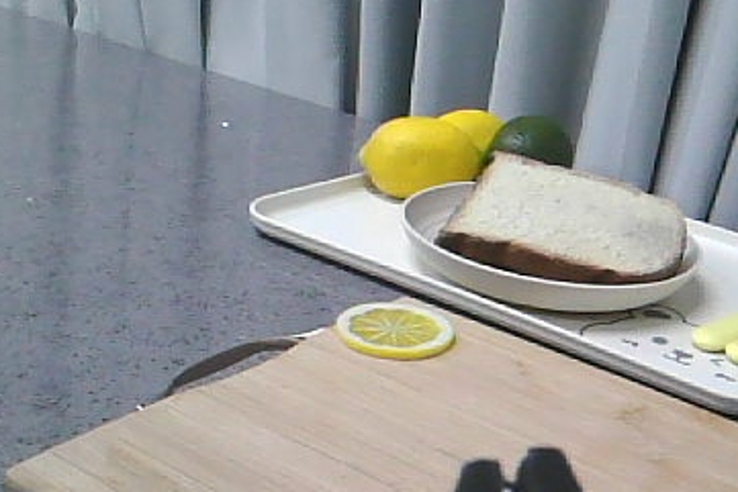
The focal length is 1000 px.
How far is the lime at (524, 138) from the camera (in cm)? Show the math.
Real span ≈ 5.8 cm
Edges: (495, 135), (571, 143)
Span in pixels = √((571 - 495)² + (143 - 135)²) = 76 px
Distance from the camera = focal length × real span / span in pixels = 1000 × 5.8 / 76 = 76.3 cm
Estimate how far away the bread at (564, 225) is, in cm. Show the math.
Real span ≈ 13.5 cm
Edges: (465, 200), (680, 255)
Span in pixels = √((680 - 465)² + (255 - 200)²) = 222 px
Distance from the camera = focal length × real span / span in pixels = 1000 × 13.5 / 222 = 60.8 cm
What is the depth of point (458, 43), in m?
0.962
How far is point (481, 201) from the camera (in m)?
0.617
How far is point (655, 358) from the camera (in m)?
0.554
